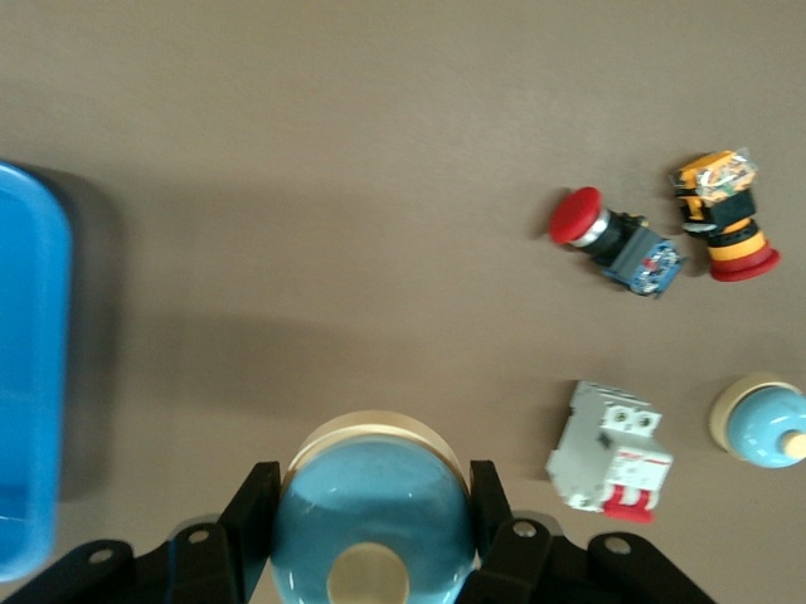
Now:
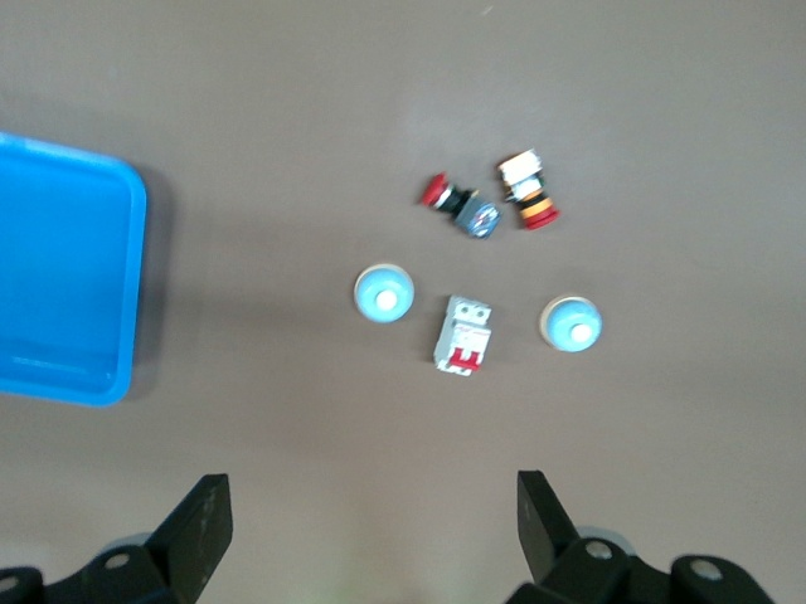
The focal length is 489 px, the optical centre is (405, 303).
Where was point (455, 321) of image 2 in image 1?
[606, 436]
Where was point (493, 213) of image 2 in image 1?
[669, 257]
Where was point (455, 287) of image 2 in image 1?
[587, 368]
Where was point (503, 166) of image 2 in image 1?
[688, 177]
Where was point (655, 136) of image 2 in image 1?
out of view
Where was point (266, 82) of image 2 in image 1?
[283, 24]
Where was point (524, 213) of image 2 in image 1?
[717, 253]
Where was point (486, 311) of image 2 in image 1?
[654, 418]
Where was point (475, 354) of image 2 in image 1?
[645, 493]
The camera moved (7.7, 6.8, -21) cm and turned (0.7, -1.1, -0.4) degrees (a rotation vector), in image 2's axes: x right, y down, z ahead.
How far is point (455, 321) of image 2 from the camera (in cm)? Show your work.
Match in image 1: (606, 436)
Lens distortion: small
Corrected for the turn = (606, 436) rotated by (-0.7, 1.1, 0.4) degrees = (617, 445)
Parallax in x = 617 - 455 = 162 px
Pixels from centre = 617 - 405 = 212 px
Depth = (focal length × move right - pixels from centre × move ahead) / parallax = (489 × 7.7 - 212 × (-21)) / 162 = (3765.3 - (-4452)) / 162 = 8217.3 / 162 = 50.7 cm
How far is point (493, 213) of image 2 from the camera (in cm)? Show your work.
Match in image 1: (669, 257)
Lens distortion: small
Corrected for the turn = (669, 257) rotated by (-0.7, 1.1, 0.4) degrees = (681, 264)
Parallax in x = 681 - 493 = 188 px
Pixels from centre = 681 - 405 = 276 px
Depth = (focal length × move right - pixels from centre × move ahead) / parallax = (489 × 7.7 - 276 × (-21)) / 188 = (3765.3 - (-5796)) / 188 = 9561.3 / 188 = 50.9 cm
